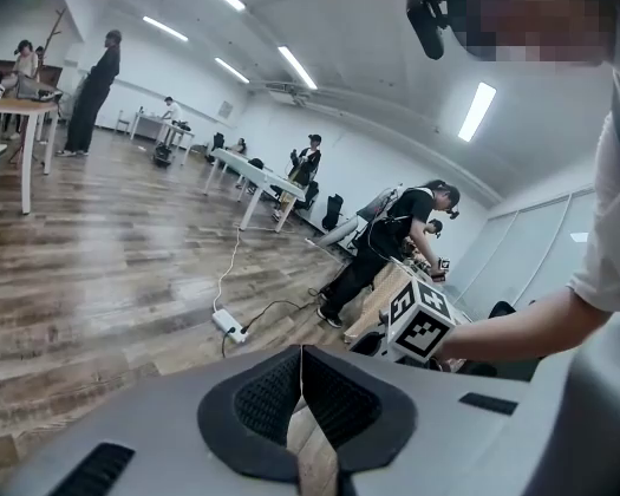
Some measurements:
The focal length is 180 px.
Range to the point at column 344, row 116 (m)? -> approximately 3.72 m
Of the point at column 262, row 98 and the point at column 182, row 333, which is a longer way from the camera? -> the point at column 262, row 98
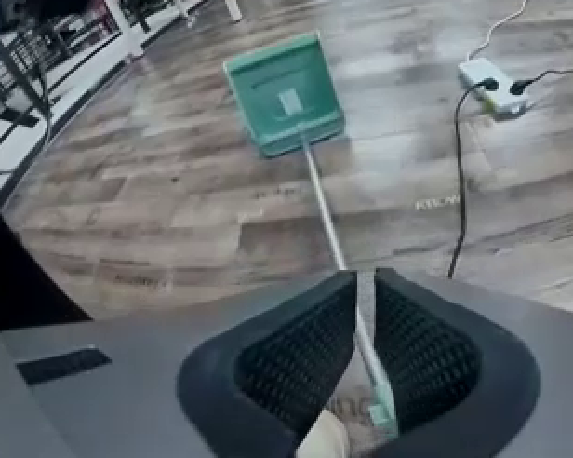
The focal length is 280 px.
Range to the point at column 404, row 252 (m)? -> approximately 0.46 m
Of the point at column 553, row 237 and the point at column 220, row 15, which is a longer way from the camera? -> the point at column 220, row 15
